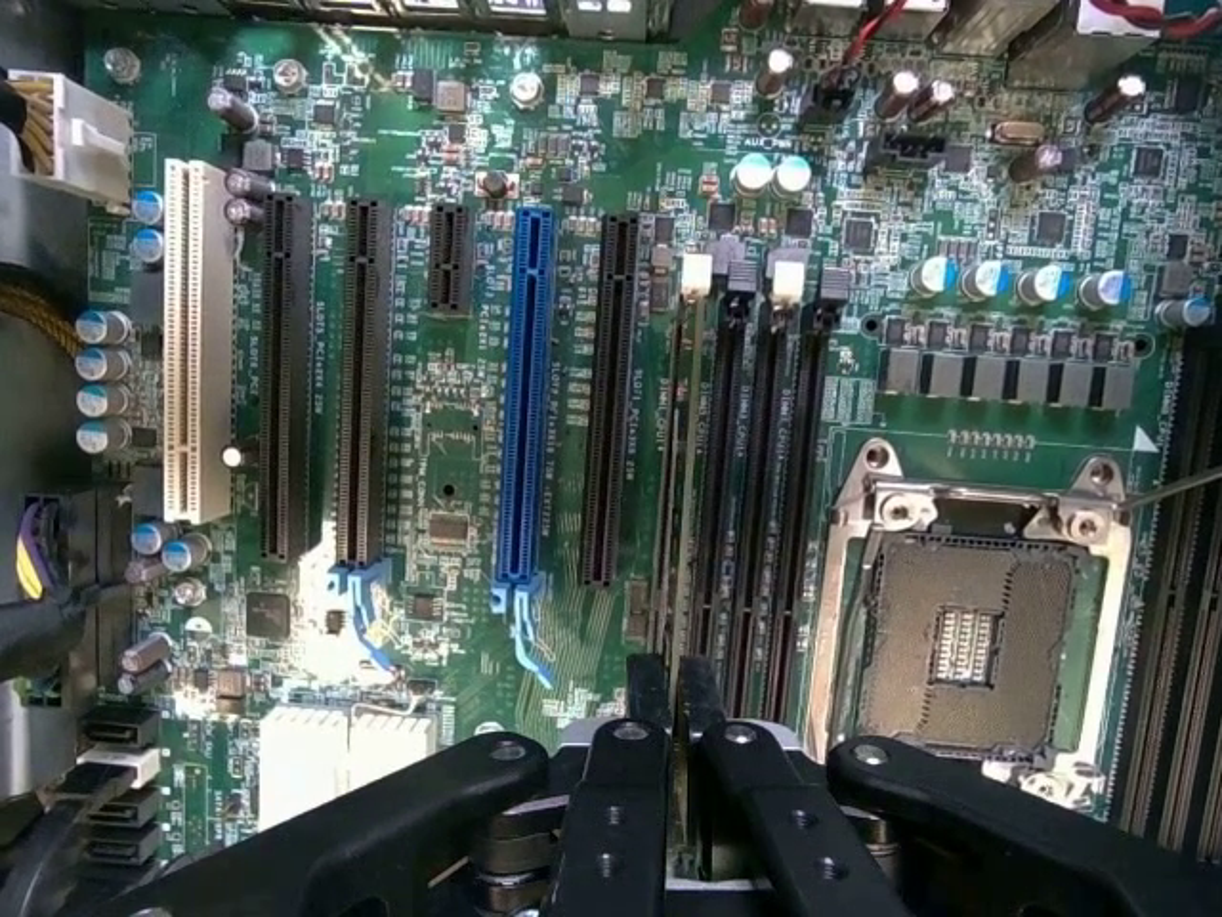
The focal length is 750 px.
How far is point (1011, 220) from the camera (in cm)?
18.2
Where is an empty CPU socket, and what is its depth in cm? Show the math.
Position in the image: (974, 631)
Endpoints: (953, 748), (978, 540)
Span in the image = √((978 - 953)² + (748 - 540)²) = 209 px
Physical span ≈ 5.6 cm
Distance from the camera = focal length · physical span / span in the image = 750 · 5.6 / 209 = 20.1 cm
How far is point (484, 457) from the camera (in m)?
0.194
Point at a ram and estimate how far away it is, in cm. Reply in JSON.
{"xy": [671, 478], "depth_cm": 19.1}
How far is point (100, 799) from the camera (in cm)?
19.1
